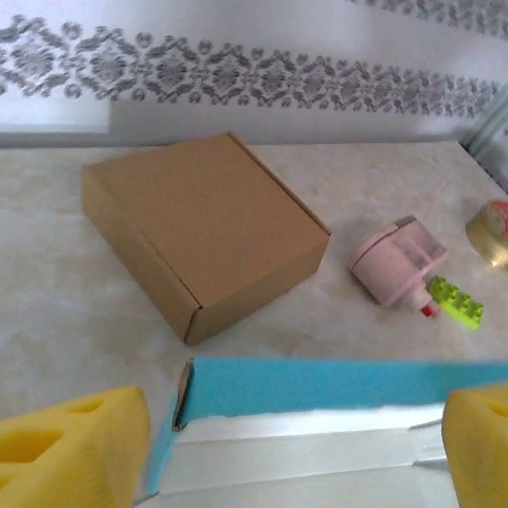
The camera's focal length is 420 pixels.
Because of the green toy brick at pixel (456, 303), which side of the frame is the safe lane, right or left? Left.
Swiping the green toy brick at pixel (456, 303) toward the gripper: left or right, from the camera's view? Left.
